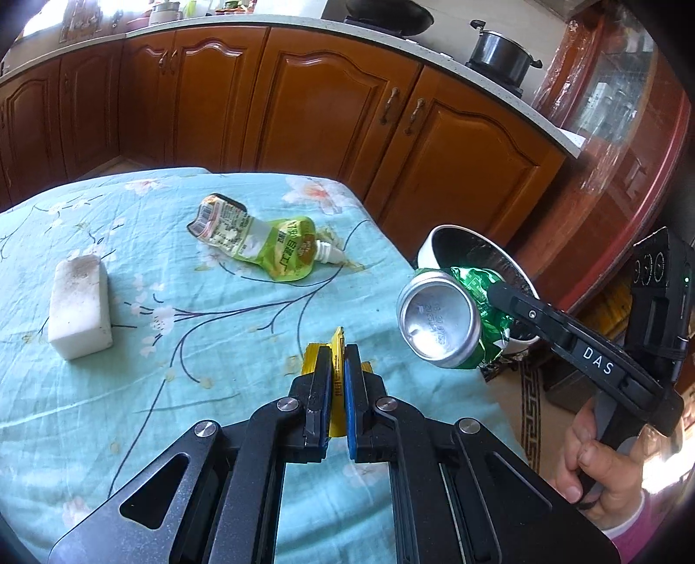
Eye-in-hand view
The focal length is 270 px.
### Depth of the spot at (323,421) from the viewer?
I'd say 6.9 cm.

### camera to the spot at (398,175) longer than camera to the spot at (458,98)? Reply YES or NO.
YES

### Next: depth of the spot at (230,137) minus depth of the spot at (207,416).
About 64.2 cm further away.

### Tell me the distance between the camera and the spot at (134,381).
Around 13.4 cm.

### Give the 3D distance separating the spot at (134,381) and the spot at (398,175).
roughly 74.4 cm

